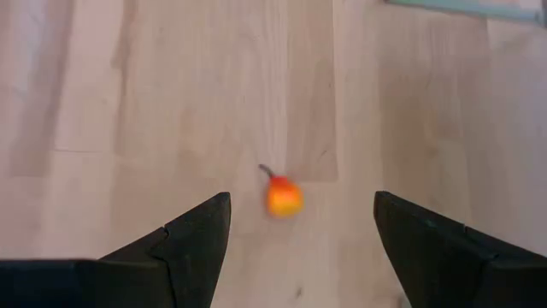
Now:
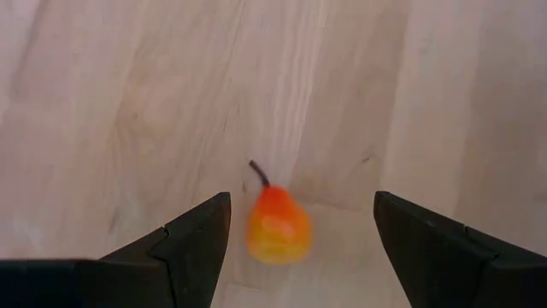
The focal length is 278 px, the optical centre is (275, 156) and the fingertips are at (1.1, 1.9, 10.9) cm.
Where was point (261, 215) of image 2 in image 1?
[273, 193]
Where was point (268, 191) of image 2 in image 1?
[274, 179]
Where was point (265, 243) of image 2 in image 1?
[278, 208]
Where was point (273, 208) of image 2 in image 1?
[278, 188]
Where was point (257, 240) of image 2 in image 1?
[273, 207]
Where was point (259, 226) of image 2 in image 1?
[273, 199]
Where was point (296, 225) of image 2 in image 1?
[293, 194]
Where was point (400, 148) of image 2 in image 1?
[344, 141]
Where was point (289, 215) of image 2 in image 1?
[288, 190]
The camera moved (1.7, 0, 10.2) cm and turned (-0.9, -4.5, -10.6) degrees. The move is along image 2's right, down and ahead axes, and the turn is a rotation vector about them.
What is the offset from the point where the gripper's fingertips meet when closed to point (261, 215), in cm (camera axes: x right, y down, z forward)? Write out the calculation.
In image 1: (273, 193)
Lens distortion: small, but there's too little parallax to triangulate reliably
Depth ≈ 12.0 cm
Right of the camera = (x − centre x) × depth ÷ focal length = (261 − 275) × 12.0 ÷ 278 = -0.6 cm
Down from the camera = (y − centre y) × depth ÷ focal length = (215 − 156) × 12.0 ÷ 278 = 2.5 cm
Offset = (right, down, depth) − fingertips = (-0.6, 2.5, 12.0) − (1.1, 1.9, 10.9) = (-1.7, 0.6, 1.1) cm
Would the fingertips close on that exact spot? maybe
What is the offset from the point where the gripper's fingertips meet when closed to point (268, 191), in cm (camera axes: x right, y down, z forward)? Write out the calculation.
In image 1: (274, 179)
Lens distortion: small
Without the rotation = (274, 179) rotated by (0.9, 4.5, 10.6) degrees = (292, 176)
Parallax in x = 292 − 268 = 24 px
Pixels from centre = 292 − 275 = 17 px
Depth = (focal length × move right − pixels from centre × move ahead) ÷ parallax = (278 × 1.7 − 17 × 10.2) ÷ 24 = (472.6 − 173.4) ÷ 24 = 299.2 ÷ 24 = 12.5 cm
Right of the camera = (x − centre x) × depth ÷ focal length = (268 − 275) × 12.5 ÷ 278 = -0.3 cm
Down from the camera = (y − centre y) × depth ÷ focal length = (191 − 156) × 12.5 ÷ 278 = 1.6 cm
Offset = (right, down, depth) − fingertips = (-0.3, 1.6, 12.5) − (1.1, 1.9, 10.9) = (-1.4, -0.3, 1.6) cm
Would the fingertips close on that exact spot? no
